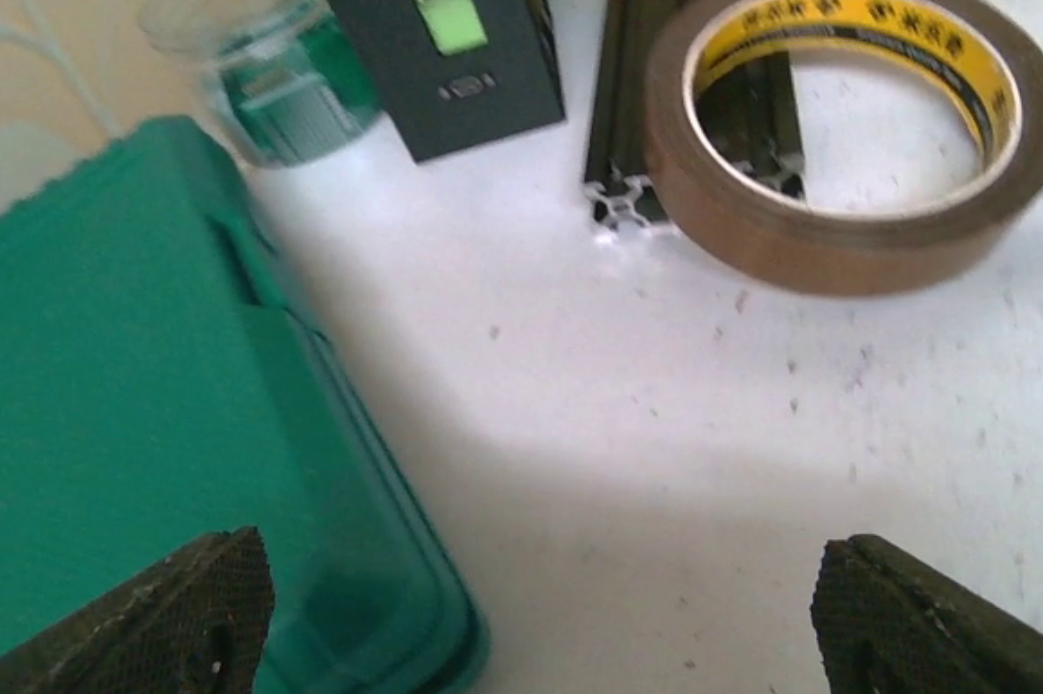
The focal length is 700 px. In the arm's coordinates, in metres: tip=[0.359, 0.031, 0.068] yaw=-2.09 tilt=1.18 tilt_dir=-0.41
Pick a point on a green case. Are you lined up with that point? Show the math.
Green case: pixel (159, 398)
Going straight down, the gripper lands at: (631, 686)
Error right in the picture ≈ -0.094 m
Error up in the picture ≈ 0.054 m
Picture right, in the arm's axes = (cos(yaw), sin(yaw)) = (cos(-2.09), sin(-2.09)) = (-0.496, -0.868)
Picture up, in the arm's axes = (-sin(yaw), cos(yaw)) = (0.868, -0.496)
Move = error right × picture right + error up × picture up = -0.094 × (-0.496, -0.868) + 0.054 × (0.868, -0.496) = (0.093, 0.055) m
Goal = tip + move = (0.359, 0.031) + (0.093, 0.055) = (0.452, 0.086) m
Distance to move = √(0.093² + 0.055²) = 0.108 m
Lined up (within 0.02 m)? 0.108 ≥ 0.02, so no
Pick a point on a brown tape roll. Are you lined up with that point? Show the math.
Brown tape roll: pixel (905, 17)
Going straight down, the gripper lands at: (631, 686)
Error right in the picture ≈ 0.094 m
Error up in the picture ≈ 0.146 m
Picture right, in the arm's axes = (cos(yaw), sin(yaw)) = (cos(-2.09), sin(-2.09)) = (-0.496, -0.868)
Picture up, in the arm's axes = (-sin(yaw), cos(yaw)) = (0.868, -0.496)
Move = error right × picture right + error up × picture up = 0.094 × (-0.496, -0.868) + 0.146 × (0.868, -0.496) = (0.080, -0.154) m
Goal = tip + move = (0.359, 0.031) + (0.080, -0.154) = (0.439, -0.123) m
Distance to move = √(0.080² + (-0.154)²) = 0.174 m
Lined up (within 0.02 m)? 0.174 ≥ 0.02, so no
